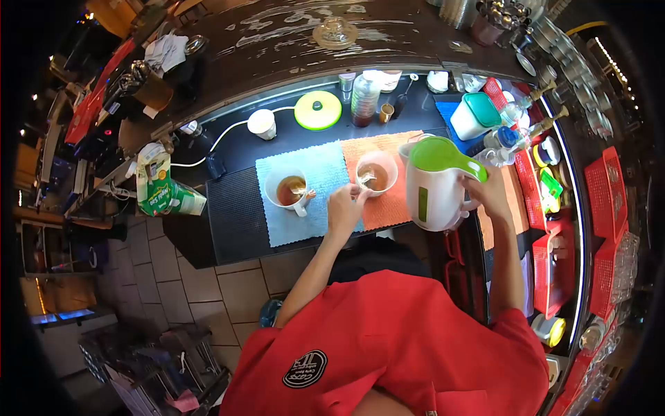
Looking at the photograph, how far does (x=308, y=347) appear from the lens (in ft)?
0.812

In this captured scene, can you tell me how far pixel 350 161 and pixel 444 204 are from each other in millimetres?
332

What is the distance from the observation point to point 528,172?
0.581 m

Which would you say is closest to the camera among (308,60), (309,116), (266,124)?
(308,60)

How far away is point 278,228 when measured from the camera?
62.8 cm

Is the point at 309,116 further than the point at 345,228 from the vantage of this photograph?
Yes

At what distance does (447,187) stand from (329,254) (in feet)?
0.898

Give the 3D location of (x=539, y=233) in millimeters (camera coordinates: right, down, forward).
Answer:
(896, 103, 628)

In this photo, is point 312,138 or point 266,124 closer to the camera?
point 266,124

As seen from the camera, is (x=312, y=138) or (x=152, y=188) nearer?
(x=152, y=188)

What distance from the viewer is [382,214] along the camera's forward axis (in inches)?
24.93

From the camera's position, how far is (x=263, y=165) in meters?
0.652

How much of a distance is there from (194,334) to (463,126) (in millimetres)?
2407

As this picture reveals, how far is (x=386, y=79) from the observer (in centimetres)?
60.2

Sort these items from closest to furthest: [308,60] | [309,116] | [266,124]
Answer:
[308,60]
[266,124]
[309,116]

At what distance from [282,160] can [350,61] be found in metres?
0.392

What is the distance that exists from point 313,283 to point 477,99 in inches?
29.29

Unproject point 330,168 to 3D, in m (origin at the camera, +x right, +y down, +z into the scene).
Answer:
(-0.025, -0.130, 0.649)

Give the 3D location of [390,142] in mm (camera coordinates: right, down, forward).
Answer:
(166, -219, 652)

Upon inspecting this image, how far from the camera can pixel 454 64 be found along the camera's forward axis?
353 mm

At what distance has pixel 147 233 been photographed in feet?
4.956

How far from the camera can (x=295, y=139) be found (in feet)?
2.211

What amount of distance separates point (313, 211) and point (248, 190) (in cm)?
22.3
